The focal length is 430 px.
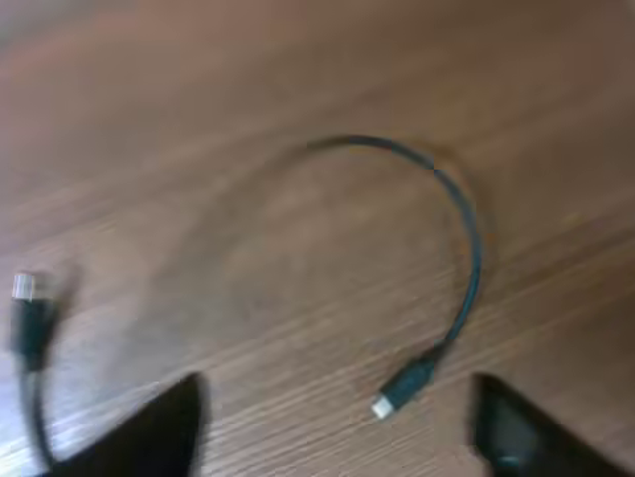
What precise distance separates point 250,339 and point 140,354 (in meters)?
0.054

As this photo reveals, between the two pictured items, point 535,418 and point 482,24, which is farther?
point 482,24

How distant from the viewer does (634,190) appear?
0.209 meters

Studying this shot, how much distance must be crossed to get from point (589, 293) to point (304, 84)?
0.608 feet

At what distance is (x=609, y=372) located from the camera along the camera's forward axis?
18.9cm

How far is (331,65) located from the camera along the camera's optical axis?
0.246 m

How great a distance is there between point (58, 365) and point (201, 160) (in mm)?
124

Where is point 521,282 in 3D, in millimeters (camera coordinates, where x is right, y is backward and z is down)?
(100, -204, 22)

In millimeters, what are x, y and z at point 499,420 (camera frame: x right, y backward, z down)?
(35, -79, 35)

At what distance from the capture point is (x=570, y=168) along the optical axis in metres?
0.216

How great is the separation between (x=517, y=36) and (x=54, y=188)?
0.899 ft

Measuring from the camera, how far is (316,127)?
0.236 m

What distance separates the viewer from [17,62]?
269mm

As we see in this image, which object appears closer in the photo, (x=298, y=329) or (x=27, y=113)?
(x=298, y=329)

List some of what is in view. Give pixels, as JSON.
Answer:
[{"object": "short cable", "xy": [475, 265]}]

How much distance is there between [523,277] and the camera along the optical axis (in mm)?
204

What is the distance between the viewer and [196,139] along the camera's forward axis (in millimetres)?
242
